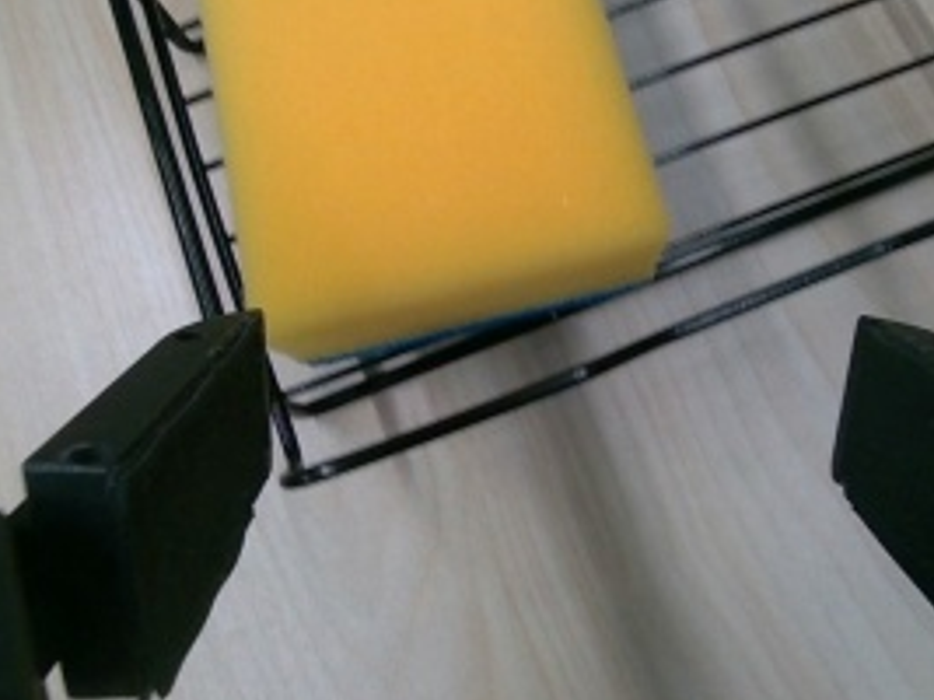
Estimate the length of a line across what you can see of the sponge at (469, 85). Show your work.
Actual size: about 7.0 cm
Endpoints: (221, 126), (618, 62)
Size in pixels = sqrt((618 - 221)^2 + (126 - 62)^2) = 402 px
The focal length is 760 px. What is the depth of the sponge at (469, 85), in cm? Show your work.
Depth = focal length * actual size / size in pixels = 760 * 7.0 / 402 = 13.2 cm
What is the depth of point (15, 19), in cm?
21.5
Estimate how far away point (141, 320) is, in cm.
19.2
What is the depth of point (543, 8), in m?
0.132
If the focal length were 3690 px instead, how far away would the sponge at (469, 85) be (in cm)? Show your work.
Depth = focal length * actual size / size in pixels = 3690 * 7.0 / 402 = 64.3 cm
